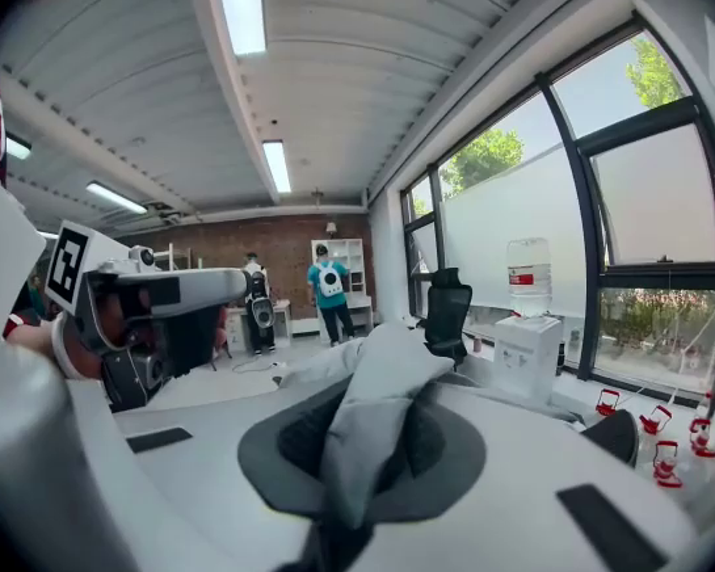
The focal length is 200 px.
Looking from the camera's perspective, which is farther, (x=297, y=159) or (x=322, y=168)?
(x=322, y=168)

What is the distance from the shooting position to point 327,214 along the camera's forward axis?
173.31 inches

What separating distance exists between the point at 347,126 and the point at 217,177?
2.470 m

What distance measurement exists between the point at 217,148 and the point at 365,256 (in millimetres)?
3546

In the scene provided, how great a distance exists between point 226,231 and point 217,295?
5010 mm

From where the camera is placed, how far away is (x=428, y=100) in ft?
5.341

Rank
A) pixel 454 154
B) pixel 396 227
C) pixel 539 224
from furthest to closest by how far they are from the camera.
1. pixel 396 227
2. pixel 454 154
3. pixel 539 224

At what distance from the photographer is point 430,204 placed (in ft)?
9.384

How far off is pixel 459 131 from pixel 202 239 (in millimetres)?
5274

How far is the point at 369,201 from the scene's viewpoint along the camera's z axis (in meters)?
4.213

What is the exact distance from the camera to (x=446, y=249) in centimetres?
263.0

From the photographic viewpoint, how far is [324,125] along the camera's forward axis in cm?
203.6

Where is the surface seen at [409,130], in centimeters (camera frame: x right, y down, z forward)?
(68.1, -205.8, 216.4)

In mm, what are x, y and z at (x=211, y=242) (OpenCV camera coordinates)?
(-3371, -984, 3987)

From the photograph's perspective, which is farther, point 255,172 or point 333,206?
point 333,206

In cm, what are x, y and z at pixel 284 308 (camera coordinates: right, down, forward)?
(-145.7, 46.1, 383.6)

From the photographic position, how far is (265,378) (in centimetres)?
254.4

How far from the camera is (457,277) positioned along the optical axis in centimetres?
165.5

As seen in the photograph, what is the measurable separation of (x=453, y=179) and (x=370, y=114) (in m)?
1.321

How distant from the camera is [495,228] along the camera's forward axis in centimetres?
177.2

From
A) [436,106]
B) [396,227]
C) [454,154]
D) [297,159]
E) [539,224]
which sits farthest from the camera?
[396,227]

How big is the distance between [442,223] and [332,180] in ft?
7.556

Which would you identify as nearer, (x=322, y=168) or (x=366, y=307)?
(x=322, y=168)
